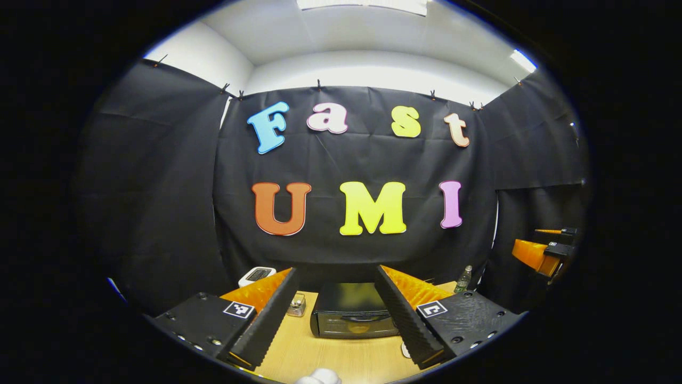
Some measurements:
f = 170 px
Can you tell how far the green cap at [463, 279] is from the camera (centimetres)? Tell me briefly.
The green cap at [463, 279] has a depth from the camera of 49.3 centimetres.
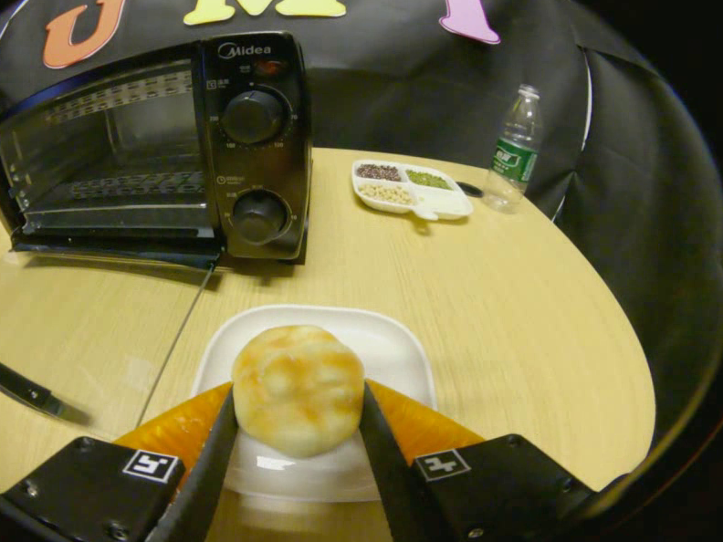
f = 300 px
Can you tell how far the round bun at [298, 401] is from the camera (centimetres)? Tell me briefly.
The round bun at [298, 401] has a depth from the camera of 11.3 centimetres.
